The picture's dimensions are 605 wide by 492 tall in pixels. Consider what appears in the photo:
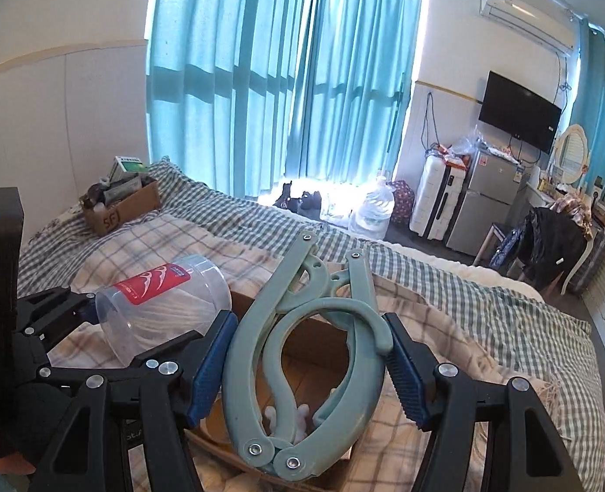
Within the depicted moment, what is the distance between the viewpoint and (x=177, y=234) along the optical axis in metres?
0.56

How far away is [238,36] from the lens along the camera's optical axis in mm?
1095

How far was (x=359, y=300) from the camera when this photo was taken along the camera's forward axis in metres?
0.12

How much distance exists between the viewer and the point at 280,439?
71 millimetres

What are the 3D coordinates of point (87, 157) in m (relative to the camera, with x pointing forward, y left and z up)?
(0.607, 0.671, 0.272)

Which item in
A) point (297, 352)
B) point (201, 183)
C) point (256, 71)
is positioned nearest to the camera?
point (297, 352)

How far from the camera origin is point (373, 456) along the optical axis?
0.25 m

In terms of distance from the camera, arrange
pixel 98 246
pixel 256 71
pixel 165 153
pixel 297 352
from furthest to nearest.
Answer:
pixel 256 71 → pixel 165 153 → pixel 98 246 → pixel 297 352

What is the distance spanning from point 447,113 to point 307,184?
139.2 cm

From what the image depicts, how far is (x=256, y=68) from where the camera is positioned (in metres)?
1.38

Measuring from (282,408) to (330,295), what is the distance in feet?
0.20

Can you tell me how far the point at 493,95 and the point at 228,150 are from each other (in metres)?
1.96

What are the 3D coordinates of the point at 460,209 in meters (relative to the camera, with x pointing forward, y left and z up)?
(1.682, -1.128, 0.261)

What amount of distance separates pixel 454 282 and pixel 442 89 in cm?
186.6

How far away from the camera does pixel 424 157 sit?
196.4cm

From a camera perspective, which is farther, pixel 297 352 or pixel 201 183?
pixel 201 183

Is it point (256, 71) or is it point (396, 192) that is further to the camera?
point (396, 192)

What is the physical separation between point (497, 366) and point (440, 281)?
225 millimetres

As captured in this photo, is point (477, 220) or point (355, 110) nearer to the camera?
point (477, 220)

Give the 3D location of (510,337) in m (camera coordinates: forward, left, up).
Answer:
(0.386, -0.404, -0.180)

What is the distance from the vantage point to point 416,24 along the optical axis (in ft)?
4.84

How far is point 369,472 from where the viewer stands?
23.4cm

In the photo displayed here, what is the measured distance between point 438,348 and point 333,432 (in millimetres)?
376
